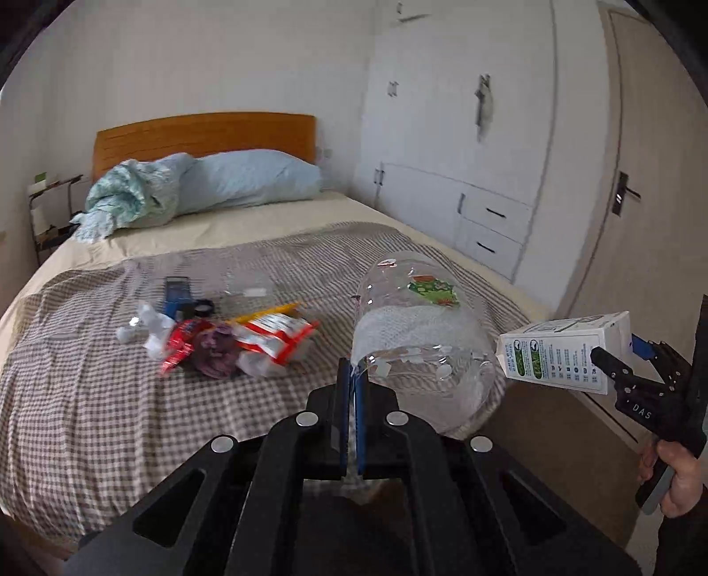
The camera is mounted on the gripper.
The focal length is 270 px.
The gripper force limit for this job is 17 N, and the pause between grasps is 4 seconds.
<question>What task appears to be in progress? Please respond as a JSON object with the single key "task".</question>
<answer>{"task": "using grippers to handle a clear plastic container and a printed carton beside a bed"}</answer>
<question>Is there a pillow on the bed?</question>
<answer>Yes, there is a light blue pillow near the head of the bed.</answer>
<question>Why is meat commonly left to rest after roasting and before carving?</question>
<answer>Resting allows the meat to retain more of its juices when it is carved.</answer>
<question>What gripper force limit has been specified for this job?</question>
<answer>17 N</answer>
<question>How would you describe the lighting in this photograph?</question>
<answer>The room is somewhat dimly lit, with soft and fairly even indoor light.</answer>
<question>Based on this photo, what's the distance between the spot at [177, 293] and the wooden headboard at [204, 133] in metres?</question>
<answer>1.66</answer>
